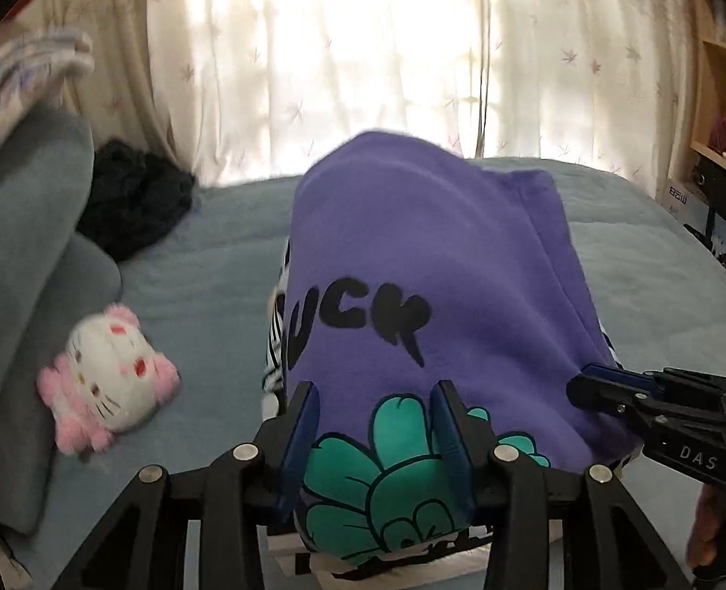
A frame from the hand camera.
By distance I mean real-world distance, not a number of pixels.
Checking: how far is the spot at (333, 431) from the spot at (486, 504)?
Answer: 5.8 centimetres
How far away does the spot at (486, 504) sit from the point where this was shot?
Answer: 6.0 centimetres
What's the as-the-crow-flies distance from the spot at (170, 402) to the spot at (217, 318)?
Answer: 15.2 centimetres
the spot at (161, 105) vs the spot at (170, 402), which is further away
Answer: the spot at (161, 105)
distance camera the spot at (372, 535)
Answer: 9.2 centimetres
